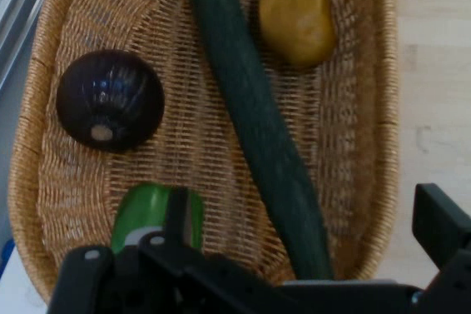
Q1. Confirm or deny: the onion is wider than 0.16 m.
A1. No

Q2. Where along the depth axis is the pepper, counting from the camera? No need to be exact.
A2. Somewhere near 0.33 m.

